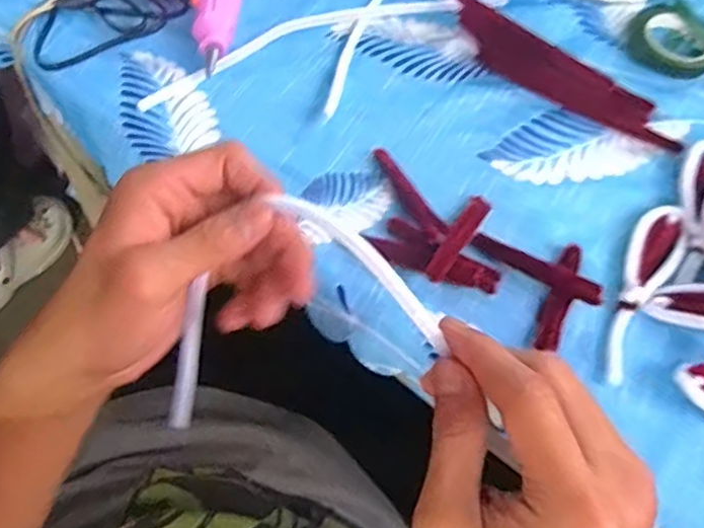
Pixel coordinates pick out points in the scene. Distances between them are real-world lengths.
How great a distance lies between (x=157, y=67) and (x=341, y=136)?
13.8cm

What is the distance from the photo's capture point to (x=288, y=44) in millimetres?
446

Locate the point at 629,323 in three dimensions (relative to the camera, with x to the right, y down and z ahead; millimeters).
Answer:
(155, 33, 384)

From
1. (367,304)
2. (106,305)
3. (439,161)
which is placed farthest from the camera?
(439,161)

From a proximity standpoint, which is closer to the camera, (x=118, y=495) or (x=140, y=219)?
(x=140, y=219)

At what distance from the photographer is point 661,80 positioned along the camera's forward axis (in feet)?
1.580

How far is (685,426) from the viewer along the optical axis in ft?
1.198

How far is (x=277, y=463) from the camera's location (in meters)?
0.469

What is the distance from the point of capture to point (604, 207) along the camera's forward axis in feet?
1.377

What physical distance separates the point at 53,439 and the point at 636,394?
0.306 meters

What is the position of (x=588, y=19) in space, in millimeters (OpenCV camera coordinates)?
(177, -185, 492)

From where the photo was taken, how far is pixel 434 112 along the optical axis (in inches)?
17.29

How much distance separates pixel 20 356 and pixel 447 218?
9.76 inches

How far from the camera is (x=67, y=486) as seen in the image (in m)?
0.472

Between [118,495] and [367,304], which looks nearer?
[367,304]

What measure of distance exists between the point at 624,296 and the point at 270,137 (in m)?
0.231

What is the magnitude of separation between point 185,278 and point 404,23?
303mm

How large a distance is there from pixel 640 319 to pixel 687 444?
0.223ft

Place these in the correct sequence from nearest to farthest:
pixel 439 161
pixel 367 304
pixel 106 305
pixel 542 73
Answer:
pixel 106 305 < pixel 367 304 < pixel 439 161 < pixel 542 73

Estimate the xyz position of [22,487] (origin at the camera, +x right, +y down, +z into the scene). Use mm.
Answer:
(-172, 117, 325)

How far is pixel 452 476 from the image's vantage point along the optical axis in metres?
0.252

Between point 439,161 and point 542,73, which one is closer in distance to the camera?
point 439,161

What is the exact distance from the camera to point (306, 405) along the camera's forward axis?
1.839ft
